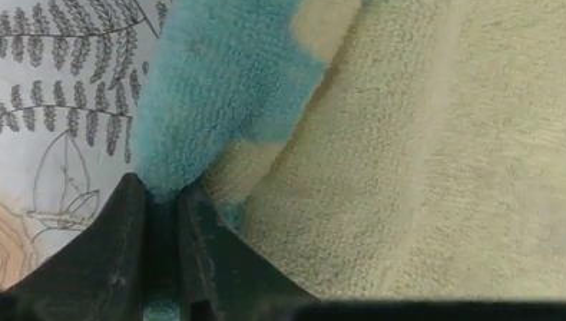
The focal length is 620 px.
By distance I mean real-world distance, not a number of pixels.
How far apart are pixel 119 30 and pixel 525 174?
108 mm

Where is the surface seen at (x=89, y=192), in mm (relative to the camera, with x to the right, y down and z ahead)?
(-50, 8, 155)

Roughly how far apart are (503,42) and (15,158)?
123mm

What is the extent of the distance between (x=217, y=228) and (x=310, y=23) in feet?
0.170

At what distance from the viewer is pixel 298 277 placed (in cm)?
16.3

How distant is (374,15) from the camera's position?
15.0 centimetres

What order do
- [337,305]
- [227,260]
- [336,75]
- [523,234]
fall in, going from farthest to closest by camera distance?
[523,234], [336,75], [227,260], [337,305]

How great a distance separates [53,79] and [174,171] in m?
0.041

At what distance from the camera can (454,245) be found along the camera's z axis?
0.562ft

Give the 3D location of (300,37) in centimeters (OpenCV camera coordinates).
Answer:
(0.3, -2.6, 13.4)

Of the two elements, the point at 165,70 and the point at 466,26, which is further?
the point at 466,26

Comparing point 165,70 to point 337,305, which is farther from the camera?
point 165,70

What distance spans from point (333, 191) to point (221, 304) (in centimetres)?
8.7

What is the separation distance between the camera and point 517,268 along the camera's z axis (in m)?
0.176

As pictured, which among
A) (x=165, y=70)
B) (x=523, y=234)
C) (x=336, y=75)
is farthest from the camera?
(x=523, y=234)

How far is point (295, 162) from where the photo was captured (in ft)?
0.513

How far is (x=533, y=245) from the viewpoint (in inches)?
6.93

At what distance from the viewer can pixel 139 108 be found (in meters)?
0.134

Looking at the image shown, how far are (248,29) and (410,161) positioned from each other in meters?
0.058

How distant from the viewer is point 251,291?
0.083 metres

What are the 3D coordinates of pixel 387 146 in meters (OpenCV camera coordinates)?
(0.025, -0.004, 0.160)

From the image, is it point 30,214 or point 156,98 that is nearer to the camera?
point 156,98

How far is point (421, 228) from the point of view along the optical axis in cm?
16.8
